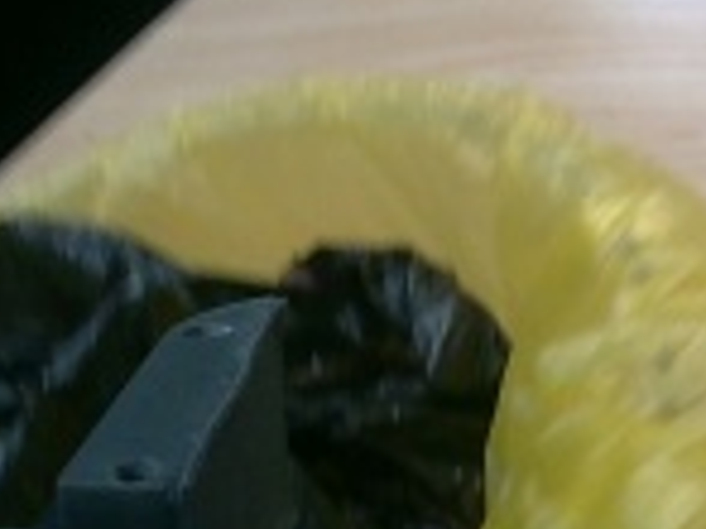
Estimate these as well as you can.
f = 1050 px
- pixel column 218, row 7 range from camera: 0.695 m
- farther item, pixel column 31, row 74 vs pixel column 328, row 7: pixel column 31, row 74
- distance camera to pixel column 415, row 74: 0.523 m
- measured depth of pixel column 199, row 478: 0.076 m
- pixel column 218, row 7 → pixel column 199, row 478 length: 0.649 m
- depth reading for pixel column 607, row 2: 0.503 m
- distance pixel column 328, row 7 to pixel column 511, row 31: 0.146 m
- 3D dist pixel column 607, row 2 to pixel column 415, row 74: 0.100 m
